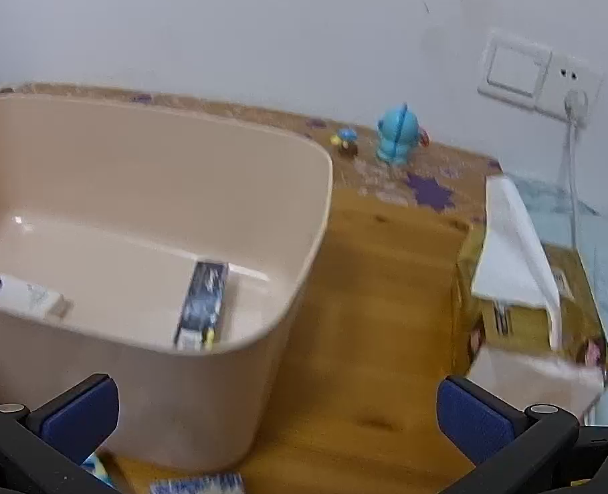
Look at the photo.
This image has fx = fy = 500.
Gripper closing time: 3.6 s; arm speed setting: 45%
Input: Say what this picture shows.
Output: A gripper's view of a wooden surface with a large beige bin, a tissue box and a small blue toy figure against a white wall.
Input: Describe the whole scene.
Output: A large beige bin holding a couple of small boxes sits on the left of a wooden surface. On the right is a yellowish tissue box with a white tissue sticking out, and a small blue figure stands near the back. Behind them is a white wall with a light switch and a socket with a plug in it.
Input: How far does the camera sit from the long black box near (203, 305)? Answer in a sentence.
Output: The depth is 32.0 cm.
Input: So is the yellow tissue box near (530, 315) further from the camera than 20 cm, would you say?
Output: yep
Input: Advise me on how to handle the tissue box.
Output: Grip it gently by its sides so that you don't crush it or pull out the tissue.
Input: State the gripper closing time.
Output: The gripper closing time is 3.6 s.
